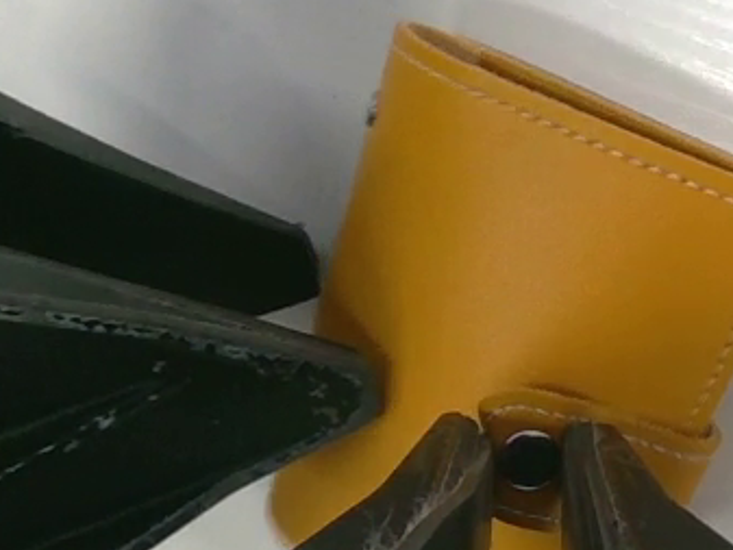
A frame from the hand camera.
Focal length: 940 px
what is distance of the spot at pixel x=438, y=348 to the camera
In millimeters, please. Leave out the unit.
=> 164
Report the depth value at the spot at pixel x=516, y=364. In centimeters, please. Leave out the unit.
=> 15.6
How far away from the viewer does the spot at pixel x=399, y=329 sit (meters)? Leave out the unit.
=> 0.169
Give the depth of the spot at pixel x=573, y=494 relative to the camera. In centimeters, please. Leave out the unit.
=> 12.0
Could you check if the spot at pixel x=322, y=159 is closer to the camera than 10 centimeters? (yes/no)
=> No.
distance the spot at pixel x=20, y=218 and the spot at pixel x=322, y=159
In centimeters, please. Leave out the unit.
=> 5.9
